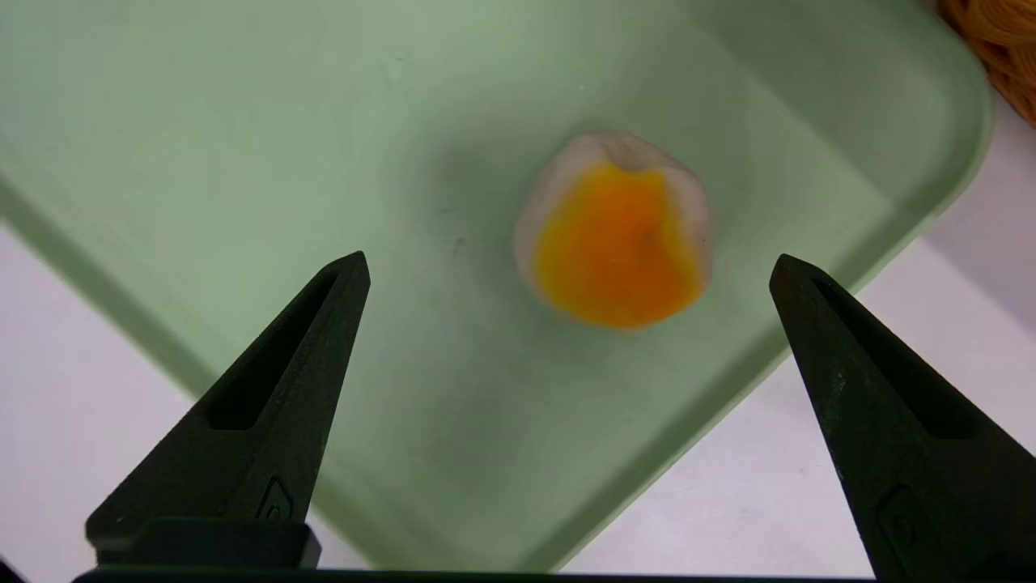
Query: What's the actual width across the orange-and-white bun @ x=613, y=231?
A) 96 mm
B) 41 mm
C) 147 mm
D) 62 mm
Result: D)
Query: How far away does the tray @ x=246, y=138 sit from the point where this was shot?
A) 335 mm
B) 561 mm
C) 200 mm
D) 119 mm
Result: C)
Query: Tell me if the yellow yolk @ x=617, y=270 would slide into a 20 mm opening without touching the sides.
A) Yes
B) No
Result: B)
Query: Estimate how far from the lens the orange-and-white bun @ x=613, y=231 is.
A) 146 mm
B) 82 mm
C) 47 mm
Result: A)
